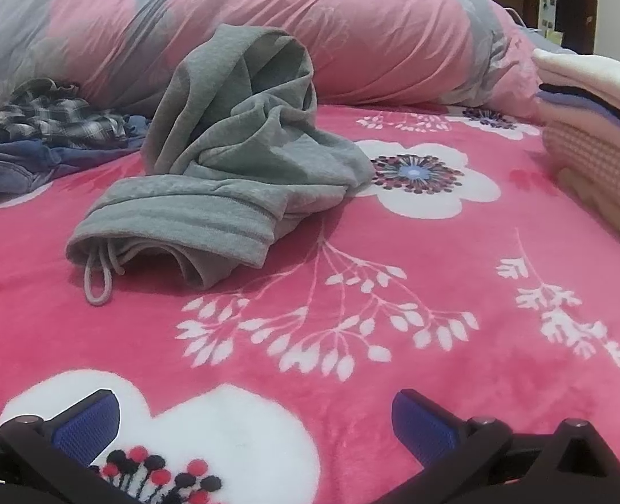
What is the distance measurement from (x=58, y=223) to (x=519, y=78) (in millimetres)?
923

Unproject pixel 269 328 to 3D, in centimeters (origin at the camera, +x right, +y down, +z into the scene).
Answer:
(-2.8, 5.2, 28.8)

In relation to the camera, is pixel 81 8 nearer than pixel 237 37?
No

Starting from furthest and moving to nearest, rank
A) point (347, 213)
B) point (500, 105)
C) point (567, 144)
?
point (500, 105), point (567, 144), point (347, 213)

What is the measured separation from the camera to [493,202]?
0.494 m

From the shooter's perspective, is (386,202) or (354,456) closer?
(354,456)

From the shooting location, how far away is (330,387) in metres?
0.245

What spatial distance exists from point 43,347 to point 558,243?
499mm

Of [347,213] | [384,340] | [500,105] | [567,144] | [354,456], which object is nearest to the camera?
[354,456]

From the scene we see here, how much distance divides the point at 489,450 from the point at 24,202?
592 millimetres

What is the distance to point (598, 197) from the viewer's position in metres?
0.512

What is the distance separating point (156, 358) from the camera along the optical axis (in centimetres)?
25.9

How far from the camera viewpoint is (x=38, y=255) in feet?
1.186

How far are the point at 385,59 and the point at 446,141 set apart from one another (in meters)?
0.196

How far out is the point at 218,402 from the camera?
231 millimetres

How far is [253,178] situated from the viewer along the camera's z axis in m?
0.381

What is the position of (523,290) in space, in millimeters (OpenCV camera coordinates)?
(184, 29, 334)

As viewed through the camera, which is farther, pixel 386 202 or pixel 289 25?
pixel 289 25

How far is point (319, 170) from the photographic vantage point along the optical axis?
407 mm

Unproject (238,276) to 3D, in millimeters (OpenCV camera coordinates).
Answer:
(-57, 20, 342)

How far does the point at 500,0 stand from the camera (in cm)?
208.7

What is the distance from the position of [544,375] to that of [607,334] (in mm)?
95

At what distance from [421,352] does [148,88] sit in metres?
0.662
